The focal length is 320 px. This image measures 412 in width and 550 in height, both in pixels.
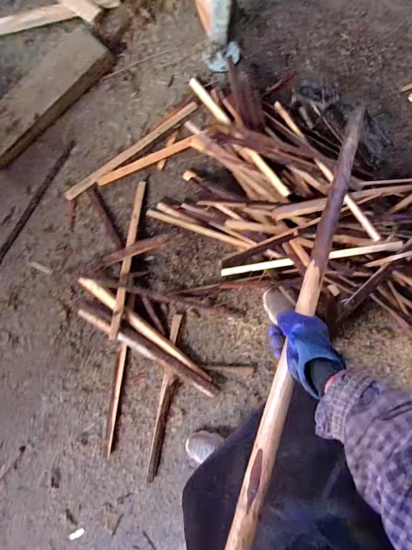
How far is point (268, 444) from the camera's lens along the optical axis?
1.246 ft

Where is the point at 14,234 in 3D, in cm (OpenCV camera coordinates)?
(-62.5, -13.0, 102.7)

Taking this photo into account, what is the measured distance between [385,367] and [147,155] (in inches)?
39.79

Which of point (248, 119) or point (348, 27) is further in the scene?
point (348, 27)

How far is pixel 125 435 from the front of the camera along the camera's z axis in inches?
37.74

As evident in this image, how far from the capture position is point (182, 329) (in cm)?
97.3

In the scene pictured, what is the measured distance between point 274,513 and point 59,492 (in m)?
0.827

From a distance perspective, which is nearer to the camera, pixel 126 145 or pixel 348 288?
pixel 348 288

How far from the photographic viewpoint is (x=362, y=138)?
0.961 meters

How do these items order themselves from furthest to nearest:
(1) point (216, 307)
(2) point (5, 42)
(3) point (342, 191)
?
(2) point (5, 42), (1) point (216, 307), (3) point (342, 191)

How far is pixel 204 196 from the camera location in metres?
0.930

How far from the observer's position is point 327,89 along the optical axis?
103.9cm

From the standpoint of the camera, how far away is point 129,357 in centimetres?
96.8

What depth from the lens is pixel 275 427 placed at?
391 millimetres

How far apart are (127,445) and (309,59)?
135.9cm

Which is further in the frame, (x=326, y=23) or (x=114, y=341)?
(x=326, y=23)

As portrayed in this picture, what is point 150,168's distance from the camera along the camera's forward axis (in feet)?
3.374

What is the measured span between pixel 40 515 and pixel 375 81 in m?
1.754

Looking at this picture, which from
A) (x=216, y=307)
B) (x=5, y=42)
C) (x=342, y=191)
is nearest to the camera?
(x=342, y=191)

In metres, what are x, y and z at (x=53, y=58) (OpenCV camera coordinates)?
(-0.492, -0.700, 1.019)

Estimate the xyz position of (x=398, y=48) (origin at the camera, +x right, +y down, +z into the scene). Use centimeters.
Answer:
(64.1, -75.4, 105.0)

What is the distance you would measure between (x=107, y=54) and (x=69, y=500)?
1392 mm

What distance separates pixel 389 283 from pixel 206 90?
821mm
